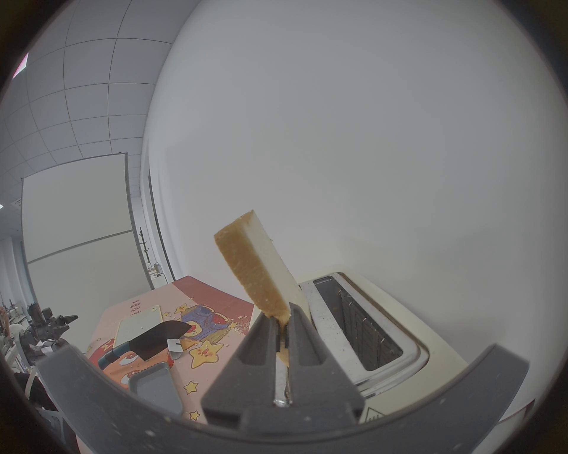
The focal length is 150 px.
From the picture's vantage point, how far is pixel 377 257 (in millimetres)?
198

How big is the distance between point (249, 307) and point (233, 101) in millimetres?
576

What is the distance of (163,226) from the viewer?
122.2cm

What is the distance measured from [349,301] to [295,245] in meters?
0.164

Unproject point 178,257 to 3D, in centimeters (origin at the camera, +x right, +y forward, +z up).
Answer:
(-81.7, 104.2, -24.0)

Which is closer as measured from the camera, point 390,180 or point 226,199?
point 390,180

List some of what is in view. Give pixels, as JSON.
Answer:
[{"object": "bread", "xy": [255, 272]}, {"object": "toaster", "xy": [361, 331]}]

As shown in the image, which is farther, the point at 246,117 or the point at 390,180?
the point at 246,117

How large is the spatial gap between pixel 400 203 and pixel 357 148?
0.092 metres

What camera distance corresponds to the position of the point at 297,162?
0.814 feet

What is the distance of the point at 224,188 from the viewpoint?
403 mm

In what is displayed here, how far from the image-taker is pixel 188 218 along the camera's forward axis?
0.662m

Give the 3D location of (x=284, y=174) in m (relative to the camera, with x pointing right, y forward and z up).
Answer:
(0.002, 0.270, 0.094)

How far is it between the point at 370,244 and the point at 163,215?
1.508 m

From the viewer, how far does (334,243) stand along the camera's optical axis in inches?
9.40

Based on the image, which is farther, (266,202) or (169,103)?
(169,103)

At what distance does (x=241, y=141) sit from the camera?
323 millimetres

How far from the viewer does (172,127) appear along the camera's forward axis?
0.654m
